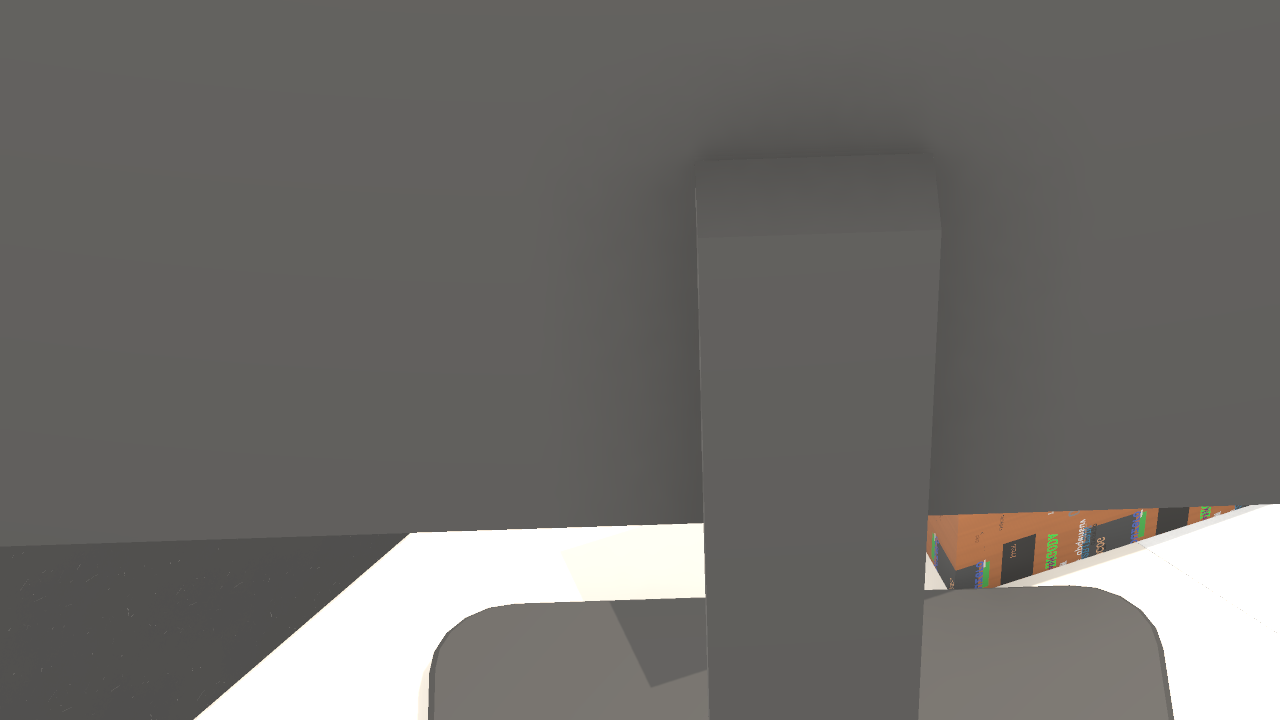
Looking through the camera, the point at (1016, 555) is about 1075 mm away.
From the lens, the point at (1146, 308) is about 855 mm away.
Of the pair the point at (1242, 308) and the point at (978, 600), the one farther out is the point at (978, 600).
